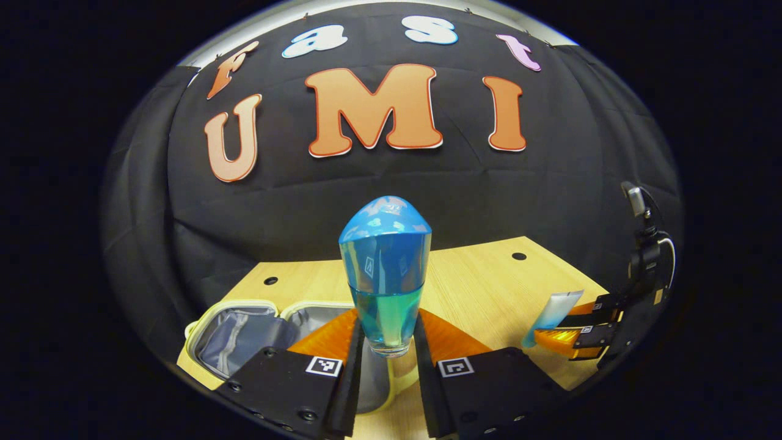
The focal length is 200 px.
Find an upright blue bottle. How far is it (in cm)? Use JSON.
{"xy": [385, 275], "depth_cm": 8.4}
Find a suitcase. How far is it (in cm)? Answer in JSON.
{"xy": [244, 333], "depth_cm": 28.5}
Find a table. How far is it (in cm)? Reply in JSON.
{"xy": [489, 275], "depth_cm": 50.1}
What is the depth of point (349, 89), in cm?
41.6
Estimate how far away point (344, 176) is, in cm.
53.4
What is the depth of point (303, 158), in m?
0.50
